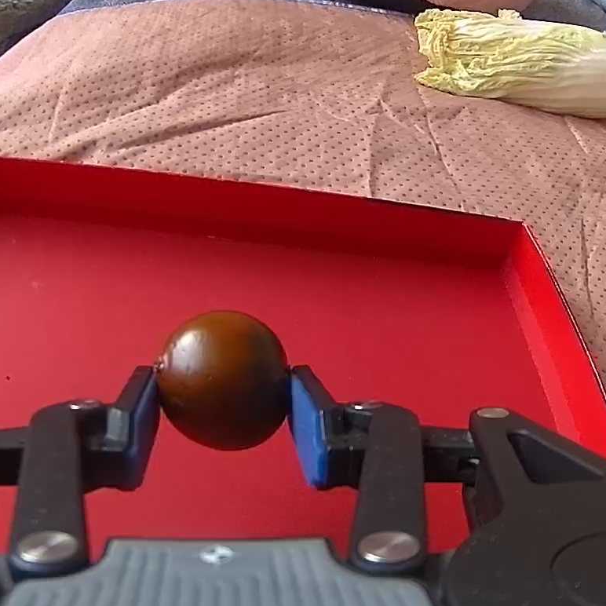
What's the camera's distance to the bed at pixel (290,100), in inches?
15.8 inches
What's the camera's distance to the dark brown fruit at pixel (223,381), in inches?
5.3 inches
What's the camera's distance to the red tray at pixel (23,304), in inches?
9.8 inches
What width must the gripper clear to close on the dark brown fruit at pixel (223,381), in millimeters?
32 millimeters
